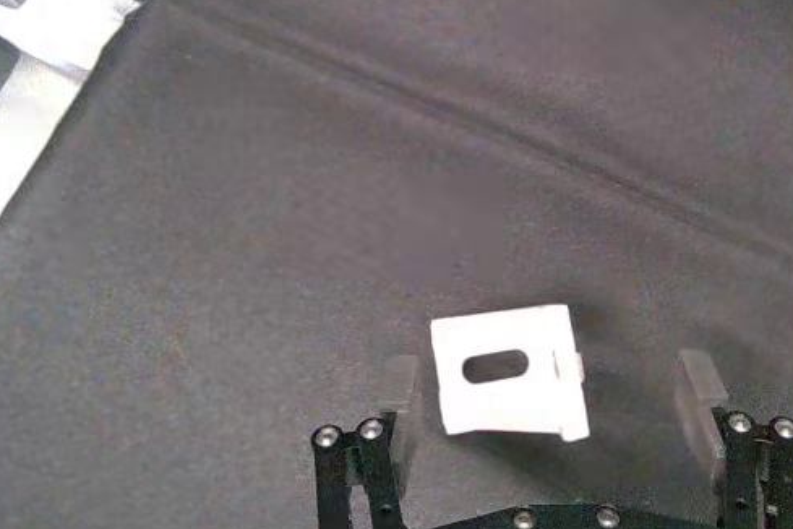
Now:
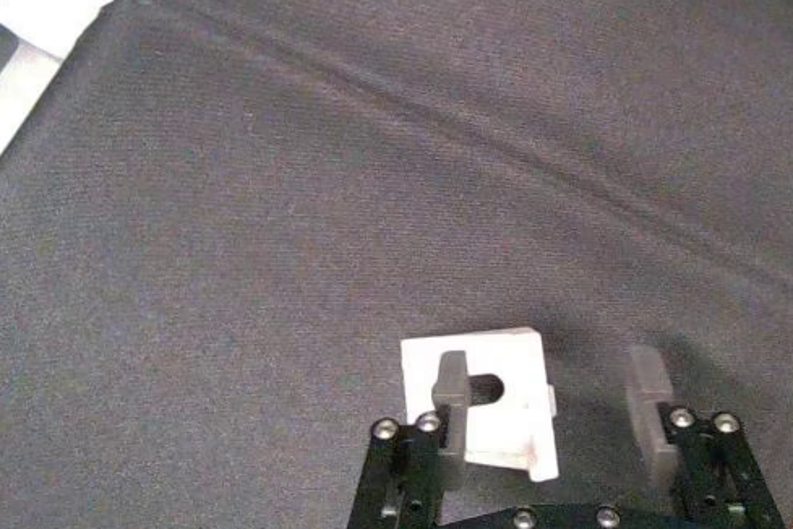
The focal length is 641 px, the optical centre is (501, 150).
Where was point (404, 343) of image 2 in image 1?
[433, 323]
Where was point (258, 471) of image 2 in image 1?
[299, 449]
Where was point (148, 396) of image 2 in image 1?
[191, 383]
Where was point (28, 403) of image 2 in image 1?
[77, 392]
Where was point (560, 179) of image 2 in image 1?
[573, 165]
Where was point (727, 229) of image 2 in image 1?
[731, 207]
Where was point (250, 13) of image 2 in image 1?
[273, 17]
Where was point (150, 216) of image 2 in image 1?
[185, 212]
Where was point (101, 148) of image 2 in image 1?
[135, 149]
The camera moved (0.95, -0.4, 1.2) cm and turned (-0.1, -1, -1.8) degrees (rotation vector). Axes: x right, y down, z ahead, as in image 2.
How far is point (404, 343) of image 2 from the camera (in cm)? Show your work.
Match in image 1: (433, 323)
Lens distortion: small
Without the rotation = (433, 323) rotated by (0.1, 1, 1.8) degrees = (439, 319)
Shift in x = 439 - 404 = 35 px
Pixels from centre = 439 - 501 = -62 px
Depth = (focal length * move right - pixels from centre * move ahead) / shift = (641 * 0.95 - (-62) * 1.2) / 35 = (608.95 - (-74.4)) / 35 = 683.35 / 35 = 19.5 cm
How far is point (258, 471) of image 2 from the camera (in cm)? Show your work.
Match in image 1: (299, 449)
Lens distortion: small
Without the rotation = (299, 449) rotated by (0.1, 1, 1.8) degrees = (302, 440)
Shift in x = 302 - 258 = 44 px
Pixels from centre = 302 - 501 = -199 px
Depth = (focal length * move right - pixels from centre * move ahead) / shift = (641 * 0.95 - (-199) * 1.2) / 44 = (608.95 - (-238.8)) / 44 = 847.75 / 44 = 19.3 cm
